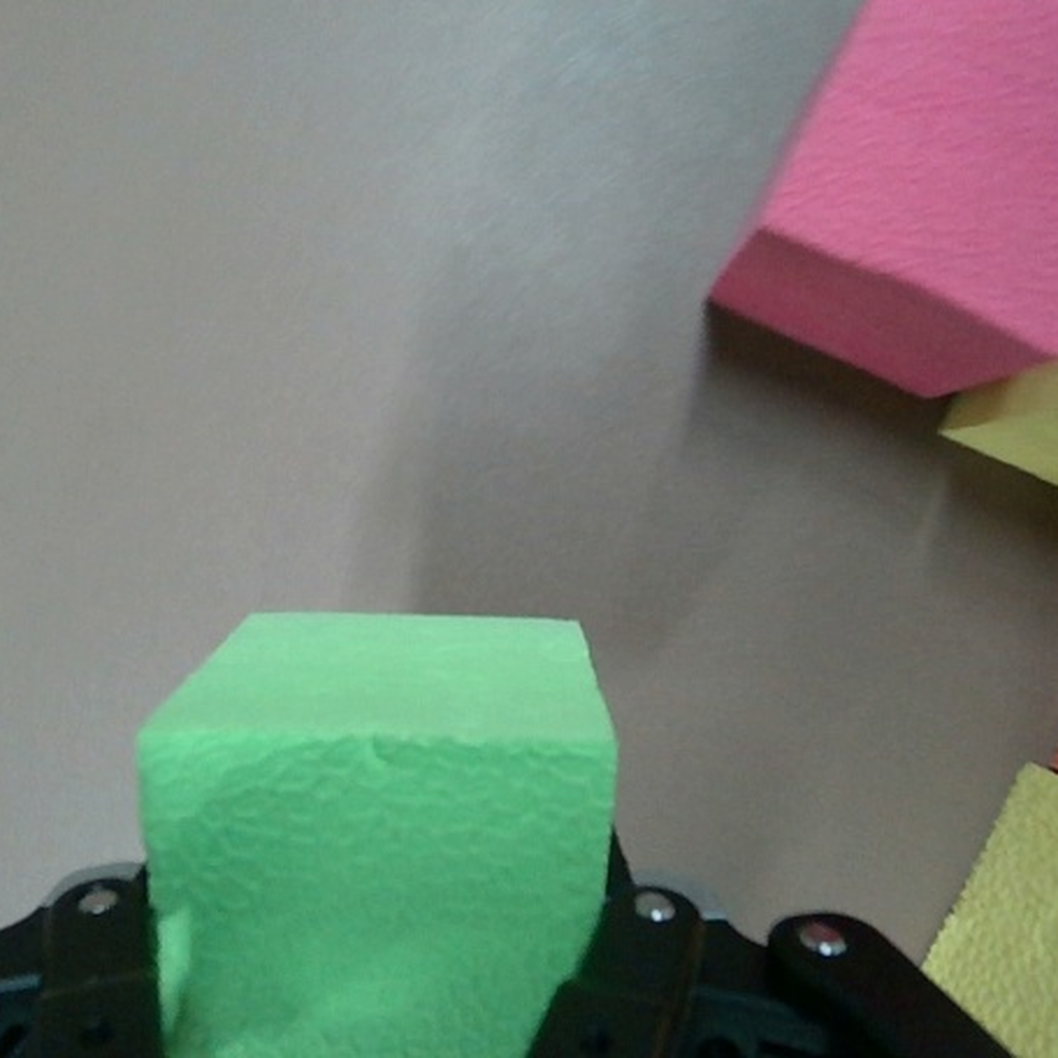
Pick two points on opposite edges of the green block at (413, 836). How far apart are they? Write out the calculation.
Physical span ~ 5.6 cm
Opposite edges: (145, 836), (606, 836)
Apparent span = 606 - 145 = 461 px
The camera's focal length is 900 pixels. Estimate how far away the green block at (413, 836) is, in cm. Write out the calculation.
Distance from the camera = focal length * physical span / apparent span = 900 * 5.6 / 461 = 10.9 cm
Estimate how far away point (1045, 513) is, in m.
0.22
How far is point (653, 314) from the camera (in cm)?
22.3
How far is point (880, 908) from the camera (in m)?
0.22
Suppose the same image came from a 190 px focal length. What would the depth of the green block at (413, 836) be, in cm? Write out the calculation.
Distance from the camera = focal length * physical span / apparent span = 190 * 5.6 / 461 = 2.3 cm
